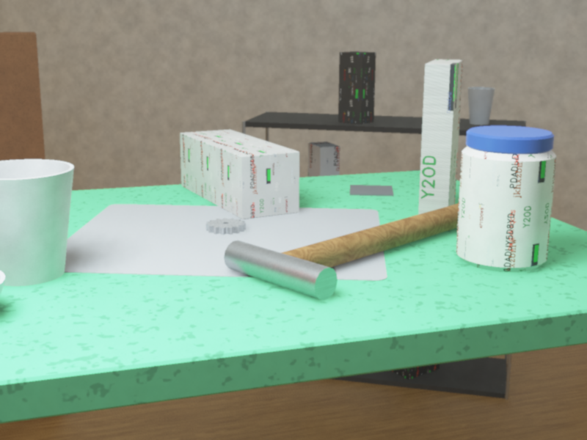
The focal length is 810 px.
**Where along the depth axis is the box @ (x=241, y=173), counting from the camera, in inches? Leave out the unit.**
34.9

**Camera distance of the spot at (x=449, y=163), in inches? Leave out the unit.**
34.7

**Report the point-to-point distance between the box @ (x=241, y=173) and the hammer @ (x=333, y=252). Measure in inches. Leave out the unit.**
8.3

**How far from the camera would you say the tile @ (x=371, y=190) is, in inches? Leave out the unit.**
41.0

**the depth at the spot at (x=544, y=182), in inches? Leave out the unit.**
27.7

**Depth-wise, which is further back, the spot at (x=414, y=175) or the hammer @ (x=333, y=252)?**
spot at (x=414, y=175)

**The jar @ (x=505, y=198) is how far from the camera, in inches? Leave out the unit.**
27.6

**What is the distance between the camera and the spot at (x=322, y=274), in inches? Leave out the unit.**
25.2

